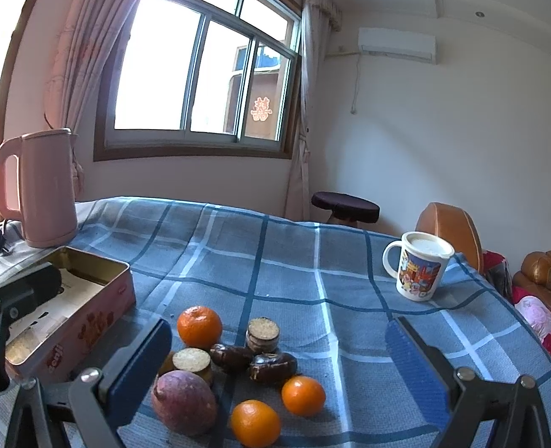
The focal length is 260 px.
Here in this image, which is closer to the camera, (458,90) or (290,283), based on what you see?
(290,283)

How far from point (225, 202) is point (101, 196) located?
3.204 feet

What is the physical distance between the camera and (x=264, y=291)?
361 mm

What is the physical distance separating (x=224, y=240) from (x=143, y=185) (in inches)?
42.10

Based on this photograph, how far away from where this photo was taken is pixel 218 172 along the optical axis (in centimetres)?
177.8

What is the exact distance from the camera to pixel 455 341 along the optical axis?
26.5 centimetres

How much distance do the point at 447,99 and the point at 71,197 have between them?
8.891 ft

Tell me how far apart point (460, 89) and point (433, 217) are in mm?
1562

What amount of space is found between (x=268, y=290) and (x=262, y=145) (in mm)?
2016

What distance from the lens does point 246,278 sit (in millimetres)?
387

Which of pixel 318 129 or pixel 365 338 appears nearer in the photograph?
pixel 365 338

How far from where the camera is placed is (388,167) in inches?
91.23

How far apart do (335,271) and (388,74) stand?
2508 millimetres

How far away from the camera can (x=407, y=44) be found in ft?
5.77

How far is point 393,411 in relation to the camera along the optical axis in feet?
0.57

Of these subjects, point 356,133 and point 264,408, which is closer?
point 264,408

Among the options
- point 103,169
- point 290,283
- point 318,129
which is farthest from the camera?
point 318,129

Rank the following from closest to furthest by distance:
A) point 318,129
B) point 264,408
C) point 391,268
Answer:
point 264,408 < point 391,268 < point 318,129

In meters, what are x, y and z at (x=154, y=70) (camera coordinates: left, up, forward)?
(0.695, 0.912, 1.193)

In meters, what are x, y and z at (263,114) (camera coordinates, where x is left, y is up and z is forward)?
(0.108, 1.009, 2.216)

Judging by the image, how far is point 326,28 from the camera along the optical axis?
6.987 feet

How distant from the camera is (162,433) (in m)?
0.13

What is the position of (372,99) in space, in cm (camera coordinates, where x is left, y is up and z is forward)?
(-95.9, 127.0, 225.5)
